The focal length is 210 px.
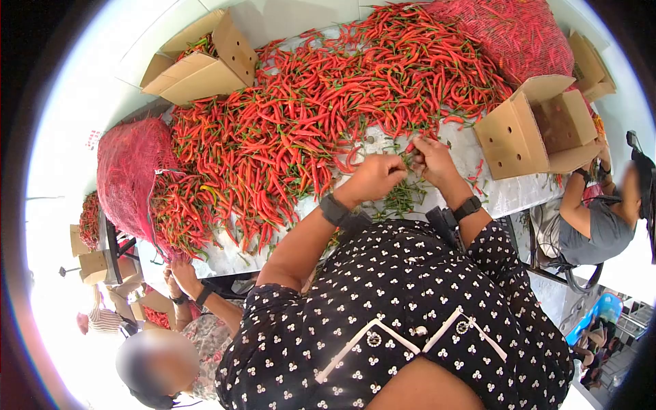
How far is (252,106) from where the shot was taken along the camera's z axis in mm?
442

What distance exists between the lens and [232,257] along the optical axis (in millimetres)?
509

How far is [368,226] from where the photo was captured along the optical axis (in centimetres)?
38.1

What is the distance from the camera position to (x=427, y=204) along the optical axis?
0.457 meters

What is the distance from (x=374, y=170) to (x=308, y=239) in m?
0.156

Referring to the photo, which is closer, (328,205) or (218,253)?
(328,205)

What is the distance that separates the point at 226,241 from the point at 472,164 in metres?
0.685

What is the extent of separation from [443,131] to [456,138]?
38 millimetres

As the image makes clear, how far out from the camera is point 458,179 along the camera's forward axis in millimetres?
328

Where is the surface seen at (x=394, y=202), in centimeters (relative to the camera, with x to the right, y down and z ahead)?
(10.7, -3.3, 46.1)

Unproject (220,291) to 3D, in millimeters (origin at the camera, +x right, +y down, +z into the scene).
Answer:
(-390, 230, 534)

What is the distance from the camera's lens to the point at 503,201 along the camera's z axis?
0.445 meters

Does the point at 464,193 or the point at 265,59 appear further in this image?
the point at 265,59

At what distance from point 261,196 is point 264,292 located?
26.1cm

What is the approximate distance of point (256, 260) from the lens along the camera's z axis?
500mm

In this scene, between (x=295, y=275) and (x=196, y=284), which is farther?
(x=196, y=284)

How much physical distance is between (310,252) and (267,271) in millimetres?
80

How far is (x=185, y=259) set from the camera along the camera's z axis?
0.513m

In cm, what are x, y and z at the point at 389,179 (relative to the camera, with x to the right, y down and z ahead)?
(7.3, -6.4, 35.0)

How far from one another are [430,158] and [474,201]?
0.113m

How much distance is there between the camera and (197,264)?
522 millimetres
